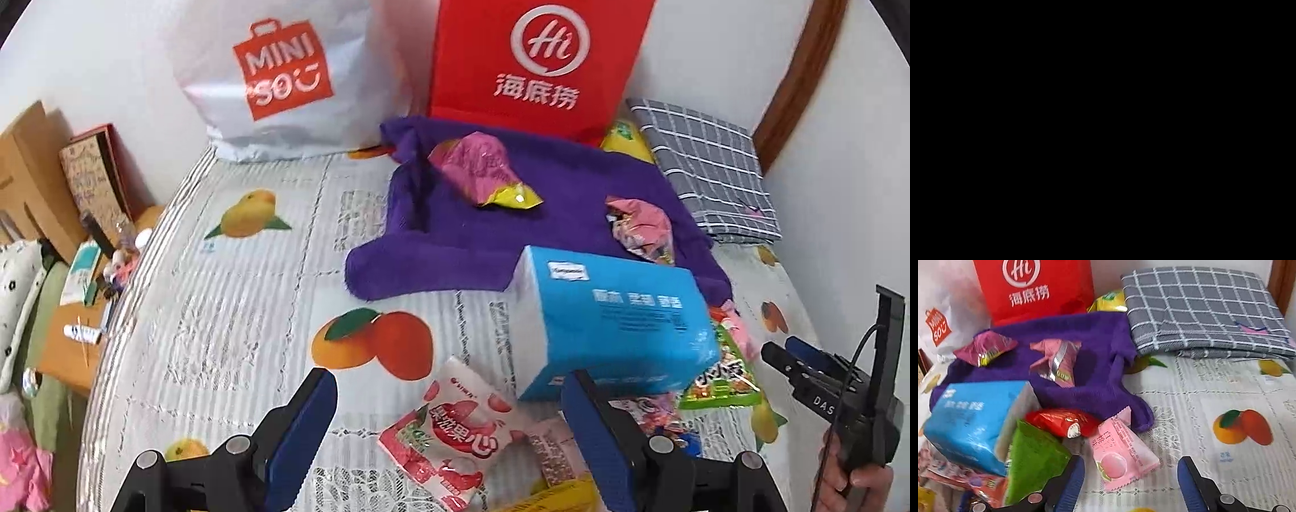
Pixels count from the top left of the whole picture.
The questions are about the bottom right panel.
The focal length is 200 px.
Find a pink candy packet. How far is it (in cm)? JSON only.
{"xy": [1123, 454], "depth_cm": 17.2}
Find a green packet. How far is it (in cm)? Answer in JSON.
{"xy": [1033, 457], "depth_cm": 13.9}
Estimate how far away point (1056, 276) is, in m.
0.285
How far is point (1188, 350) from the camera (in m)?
0.281
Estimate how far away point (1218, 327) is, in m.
0.296
